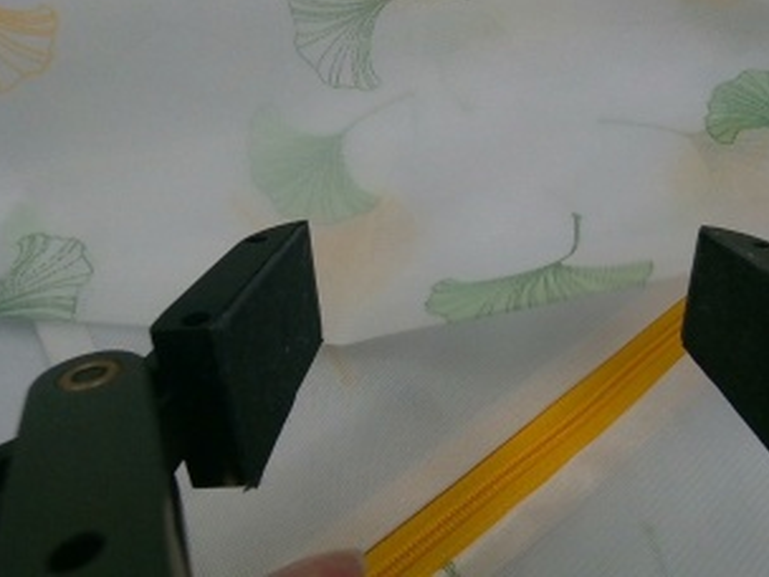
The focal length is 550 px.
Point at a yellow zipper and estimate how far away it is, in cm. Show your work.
Location: (562, 413)
Opposite edges: (519, 431), (554, 474)
Apparent size = √((554 − 519)² + (474 − 431)²) = 55 px
Physical size ≈ 1.2 cm
Distance from the camera = focal length × physical size ÷ apparent size = 550 × 1.2 ÷ 55 = 12.0 cm
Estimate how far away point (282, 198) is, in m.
0.164
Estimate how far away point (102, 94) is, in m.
0.185
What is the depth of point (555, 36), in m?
0.208
